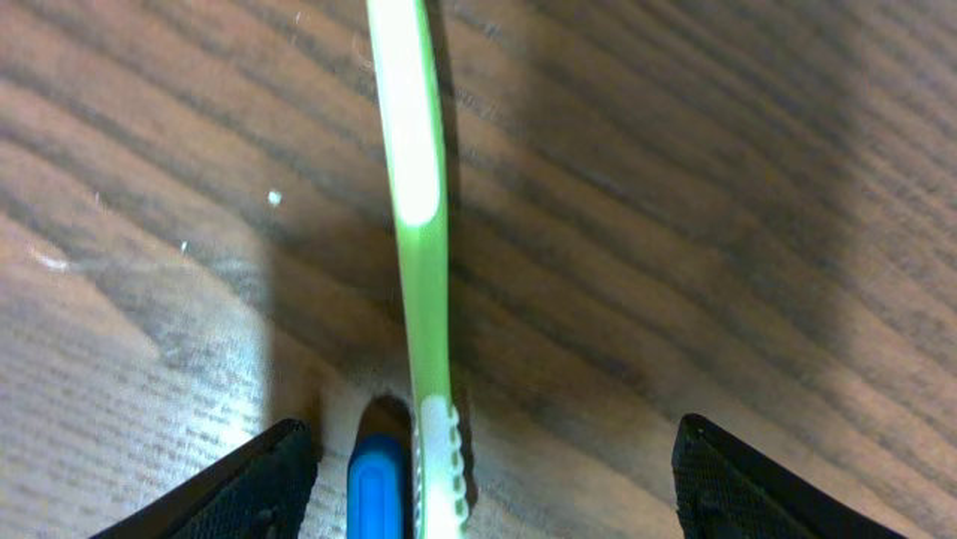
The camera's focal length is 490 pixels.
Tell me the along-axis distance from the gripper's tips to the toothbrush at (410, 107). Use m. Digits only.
0.013
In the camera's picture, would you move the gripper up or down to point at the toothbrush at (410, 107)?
up
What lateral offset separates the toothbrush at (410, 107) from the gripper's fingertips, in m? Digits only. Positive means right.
-0.011
